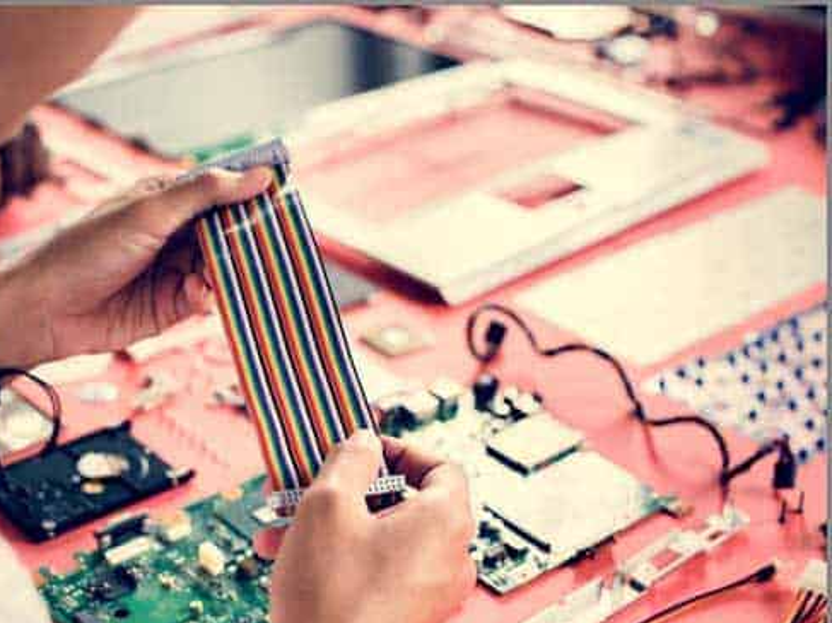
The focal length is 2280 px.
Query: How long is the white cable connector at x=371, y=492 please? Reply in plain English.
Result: Based on the photo, the length of the white cable connector at x=371, y=492 is estimated at 5.7 centimetres.
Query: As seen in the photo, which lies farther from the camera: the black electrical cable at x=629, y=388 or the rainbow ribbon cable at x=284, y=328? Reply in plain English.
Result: Checking the black electrical cable at x=629, y=388 against the rainbow ribbon cable at x=284, y=328, the farther from the camera turns out to be the black electrical cable.
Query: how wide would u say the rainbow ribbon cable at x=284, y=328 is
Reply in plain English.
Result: The breadth of the rainbow ribbon cable at x=284, y=328 is about 4.6 centimetres.
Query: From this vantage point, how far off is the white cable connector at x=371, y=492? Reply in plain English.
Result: From where the picture was taken, the white cable connector at x=371, y=492 is about 92.2 centimetres away.
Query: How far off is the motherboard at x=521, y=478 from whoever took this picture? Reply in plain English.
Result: The motherboard at x=521, y=478 has a depth from the camera of 106.8 centimetres.
